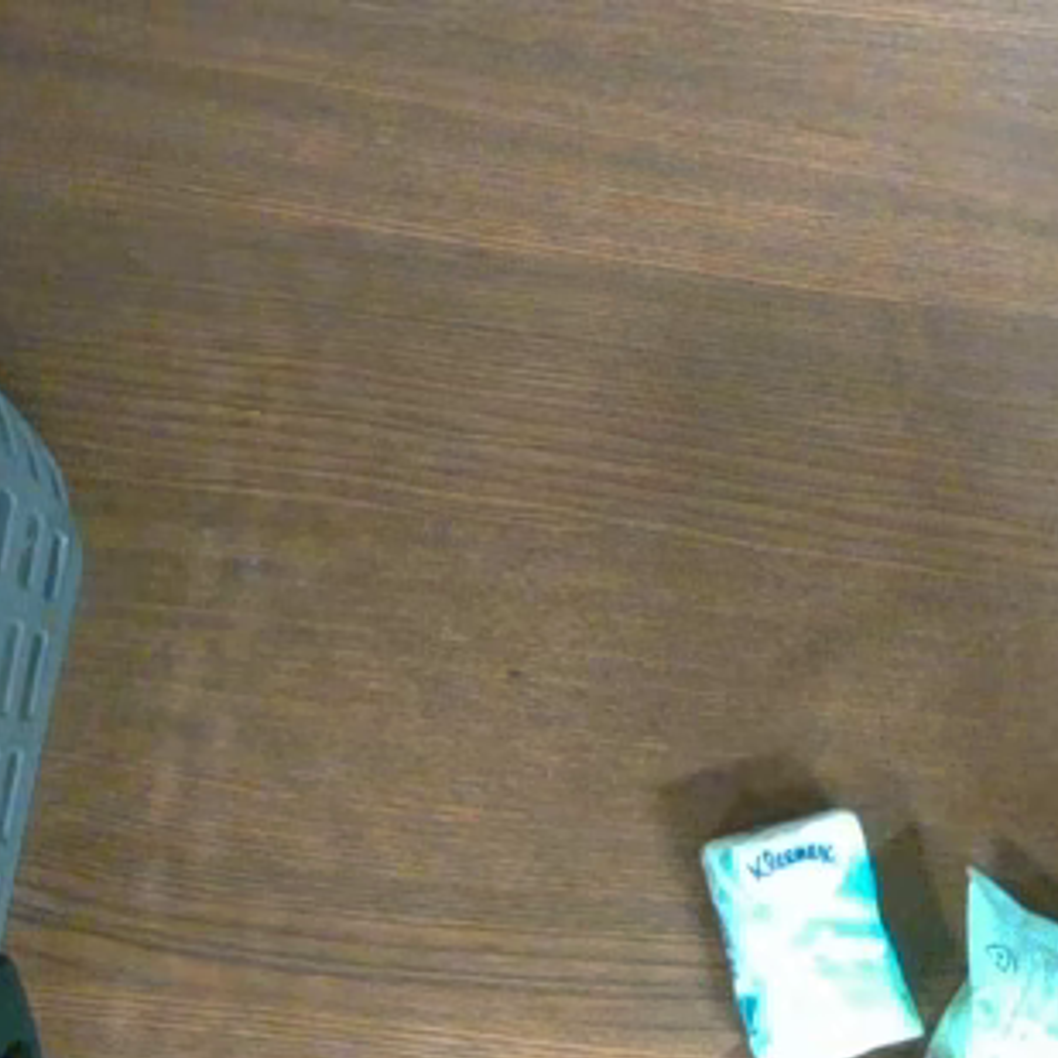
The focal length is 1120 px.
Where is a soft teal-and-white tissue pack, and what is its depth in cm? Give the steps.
Position in the image: (820, 991)
Endpoints: (735, 965), (883, 920)
Size in the image = √((883 − 735)² + (965 − 920)²) = 155 px
Physical size ≈ 4.9 cm
Distance = focal length × physical size ÷ size in the image = 1120 × 4.9 ÷ 155 = 35.4 cm
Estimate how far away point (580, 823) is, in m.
0.390
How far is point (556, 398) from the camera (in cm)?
41.8
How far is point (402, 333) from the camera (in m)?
0.420
